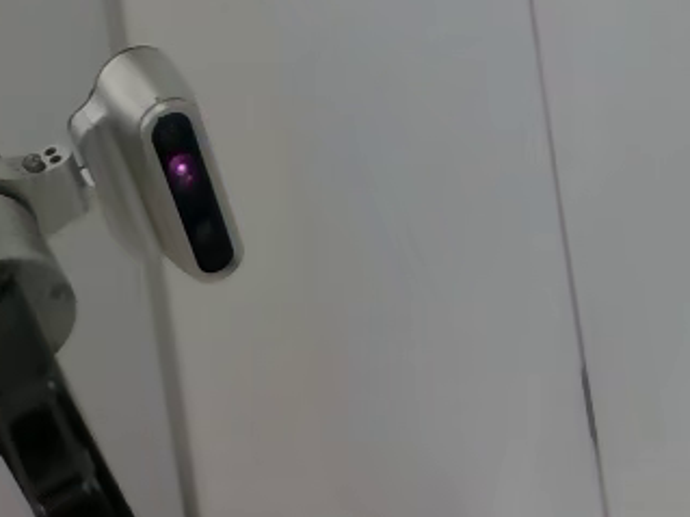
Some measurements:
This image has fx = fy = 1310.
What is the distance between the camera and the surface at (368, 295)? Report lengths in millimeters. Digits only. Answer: 1003
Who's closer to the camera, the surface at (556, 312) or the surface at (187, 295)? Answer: surface at (556, 312)
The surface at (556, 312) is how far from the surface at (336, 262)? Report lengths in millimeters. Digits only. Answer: 272
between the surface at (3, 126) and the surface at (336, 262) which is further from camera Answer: surface at (3, 126)
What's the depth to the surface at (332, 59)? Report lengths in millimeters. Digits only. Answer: 982
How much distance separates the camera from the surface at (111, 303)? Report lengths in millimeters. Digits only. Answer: 1443
